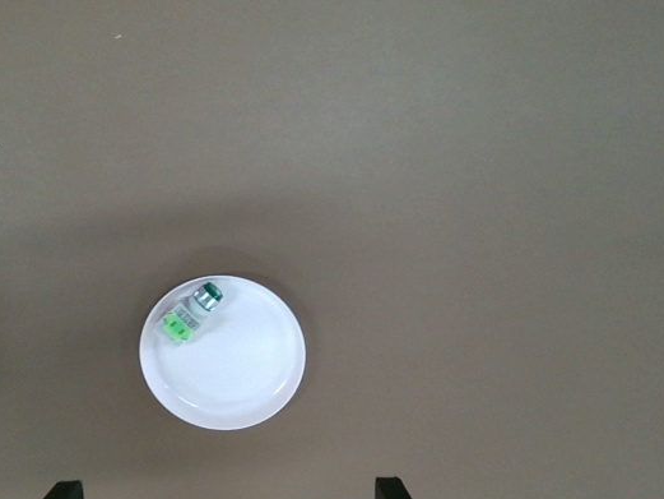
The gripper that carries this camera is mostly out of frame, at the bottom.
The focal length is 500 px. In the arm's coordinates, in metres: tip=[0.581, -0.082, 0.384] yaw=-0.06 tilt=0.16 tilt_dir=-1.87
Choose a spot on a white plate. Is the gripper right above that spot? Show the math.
White plate: pixel (227, 379)
Spot straight below the gripper: (262, 265)
Gap right in the image: about -0.042 m
Gap up in the image: about -0.133 m
Image right, in the arm's axes = (cos(yaw), sin(yaw)) = (cos(-0.06), sin(-0.06)) = (0.998, -0.060)
Image up, in the arm's axes = (-sin(yaw), cos(yaw)) = (0.060, 0.998)
Move = gap right * image right + gap up * image up = -0.042 * (0.998, -0.060) + (-0.133) * (0.060, 0.998) = (-0.050, -0.130) m
Target = tip + move = (0.581, -0.082) + (-0.050, -0.130) = (0.531, -0.212) m
Distance to move = sqrt((-0.050)^2 + (-0.130)^2) = 0.139 m
Lined up (within 0.02 m)? 0.139 >= 0.02, so no
